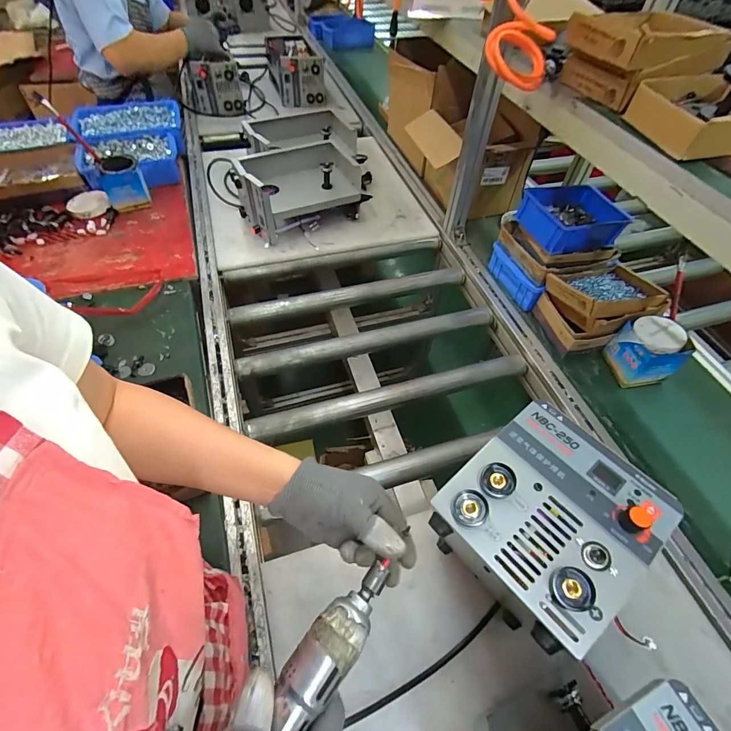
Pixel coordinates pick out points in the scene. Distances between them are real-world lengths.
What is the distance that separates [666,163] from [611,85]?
0.178 meters

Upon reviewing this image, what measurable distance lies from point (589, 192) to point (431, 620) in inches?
36.02

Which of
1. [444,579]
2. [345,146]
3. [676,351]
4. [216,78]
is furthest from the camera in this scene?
[216,78]

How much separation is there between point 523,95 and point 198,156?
39.74 inches

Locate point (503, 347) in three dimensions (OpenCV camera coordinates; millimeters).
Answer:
(324, -42, 904)

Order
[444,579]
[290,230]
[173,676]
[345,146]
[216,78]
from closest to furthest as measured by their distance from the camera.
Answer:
[173,676], [444,579], [290,230], [345,146], [216,78]

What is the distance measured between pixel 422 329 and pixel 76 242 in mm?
871

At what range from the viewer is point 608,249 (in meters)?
0.825

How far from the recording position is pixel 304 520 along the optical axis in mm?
365

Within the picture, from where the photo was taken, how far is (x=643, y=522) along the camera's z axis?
32.0 centimetres

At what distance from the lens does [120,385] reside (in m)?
0.384

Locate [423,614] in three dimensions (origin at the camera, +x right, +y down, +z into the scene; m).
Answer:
(0.082, 0.348, 0.539)

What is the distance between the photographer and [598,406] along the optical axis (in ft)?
2.483

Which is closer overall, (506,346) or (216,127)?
(506,346)

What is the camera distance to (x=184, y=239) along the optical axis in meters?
0.960

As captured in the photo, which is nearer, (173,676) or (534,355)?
(173,676)

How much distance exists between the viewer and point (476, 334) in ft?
5.144

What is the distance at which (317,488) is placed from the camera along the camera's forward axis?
0.349m

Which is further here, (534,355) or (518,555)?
(534,355)

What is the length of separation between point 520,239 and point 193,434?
0.784 meters

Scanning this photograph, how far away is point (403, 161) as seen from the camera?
1.243m

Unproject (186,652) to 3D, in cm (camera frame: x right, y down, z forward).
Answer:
(-12.4, 19.9, 26.7)

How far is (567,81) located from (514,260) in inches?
12.86
